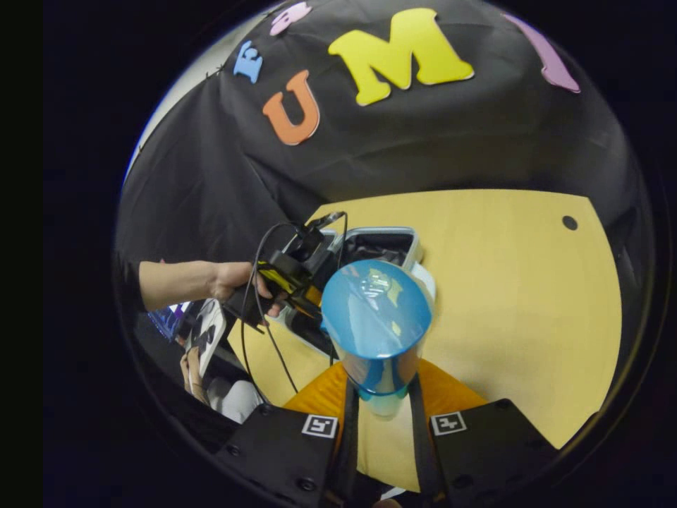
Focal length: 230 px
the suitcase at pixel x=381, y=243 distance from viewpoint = 0.54 m
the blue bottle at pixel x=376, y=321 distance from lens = 0.06 m
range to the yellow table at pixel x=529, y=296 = 0.27 m
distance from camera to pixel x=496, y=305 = 0.30 m
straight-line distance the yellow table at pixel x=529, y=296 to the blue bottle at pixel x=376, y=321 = 0.37 m
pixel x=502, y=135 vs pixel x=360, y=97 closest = pixel x=502, y=135
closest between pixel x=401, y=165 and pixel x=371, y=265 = pixel x=371, y=265
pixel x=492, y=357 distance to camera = 0.25 m
